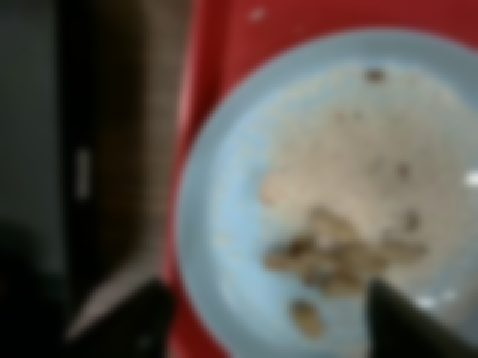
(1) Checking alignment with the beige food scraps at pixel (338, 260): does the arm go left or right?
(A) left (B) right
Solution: (B) right
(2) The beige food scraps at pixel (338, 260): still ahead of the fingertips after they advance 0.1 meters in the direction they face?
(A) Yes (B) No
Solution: (B) No
